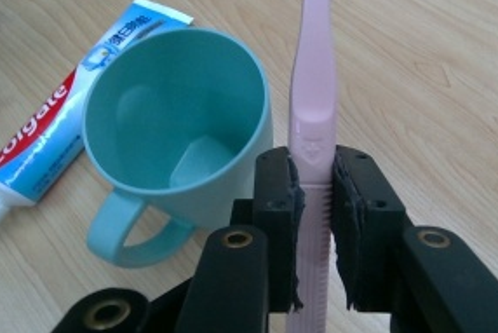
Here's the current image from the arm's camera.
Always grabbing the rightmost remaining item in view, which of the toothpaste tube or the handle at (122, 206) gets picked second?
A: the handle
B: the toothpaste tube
B: the toothpaste tube
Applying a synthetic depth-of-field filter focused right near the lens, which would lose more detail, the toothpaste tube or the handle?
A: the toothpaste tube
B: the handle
A: the toothpaste tube
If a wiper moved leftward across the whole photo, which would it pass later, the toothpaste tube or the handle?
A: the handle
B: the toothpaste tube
B: the toothpaste tube
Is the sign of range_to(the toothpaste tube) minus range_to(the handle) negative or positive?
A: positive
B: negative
A: positive
